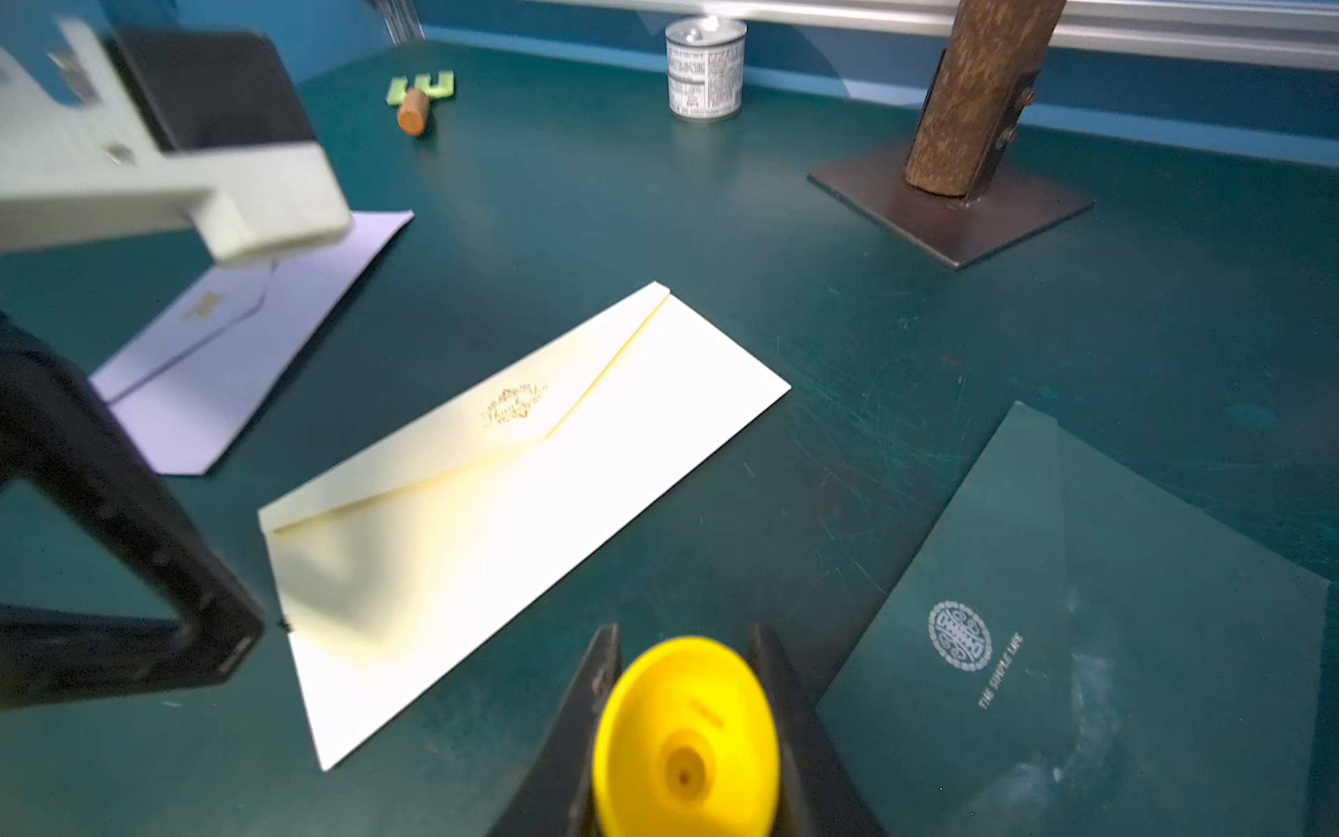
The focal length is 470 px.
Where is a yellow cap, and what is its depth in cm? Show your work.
Pixel: (685, 768)
Opposite edges: (597, 737), (776, 737)
Span in pixels = 776 - 597 = 179 px
Physical span ~ 2.6 cm
Distance = focal length * physical span / span in pixels = 470 * 2.6 / 179 = 6.8 cm
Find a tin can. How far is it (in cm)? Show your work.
Pixel: (704, 42)
Opposite edges: (668, 68), (743, 68)
Span in pixels = 743 - 668 = 75 px
Physical span ~ 7.2 cm
Distance = focal length * physical span / span in pixels = 470 * 7.2 / 75 = 45.1 cm
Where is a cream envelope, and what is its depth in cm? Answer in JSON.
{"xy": [429, 536], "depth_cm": 19.6}
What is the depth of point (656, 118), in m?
0.481
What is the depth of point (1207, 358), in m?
0.253
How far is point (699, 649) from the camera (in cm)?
7.3
